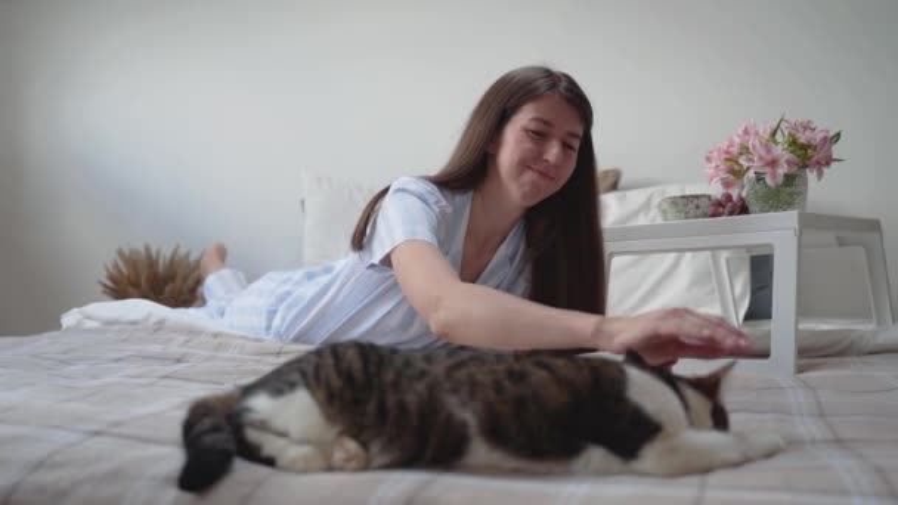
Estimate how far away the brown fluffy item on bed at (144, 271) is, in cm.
224.4
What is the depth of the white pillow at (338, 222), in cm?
213.3
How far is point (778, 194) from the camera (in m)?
1.341
